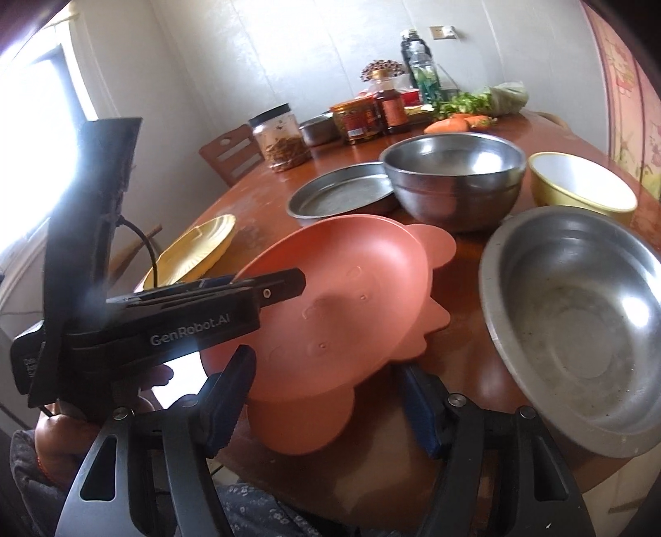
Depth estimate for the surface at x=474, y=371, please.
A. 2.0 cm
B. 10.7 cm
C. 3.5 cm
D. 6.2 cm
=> B.
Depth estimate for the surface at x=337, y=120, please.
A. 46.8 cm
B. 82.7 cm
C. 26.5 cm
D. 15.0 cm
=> A.
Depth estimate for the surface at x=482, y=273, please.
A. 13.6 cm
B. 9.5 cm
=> B.
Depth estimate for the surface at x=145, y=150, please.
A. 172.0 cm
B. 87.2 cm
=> B.
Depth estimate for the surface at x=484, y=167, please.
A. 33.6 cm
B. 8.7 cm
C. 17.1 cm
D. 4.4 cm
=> C.
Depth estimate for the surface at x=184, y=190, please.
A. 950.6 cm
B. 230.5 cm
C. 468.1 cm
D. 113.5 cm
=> D.
